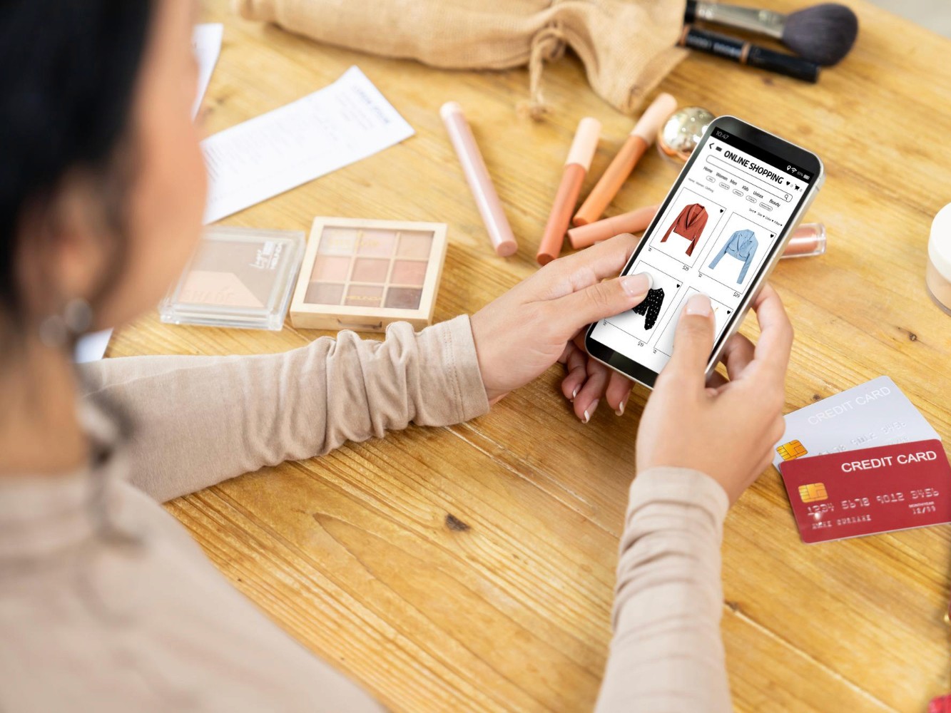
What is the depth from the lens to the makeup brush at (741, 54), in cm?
89.2
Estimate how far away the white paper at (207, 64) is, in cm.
96.7
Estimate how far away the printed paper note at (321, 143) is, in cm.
87.8
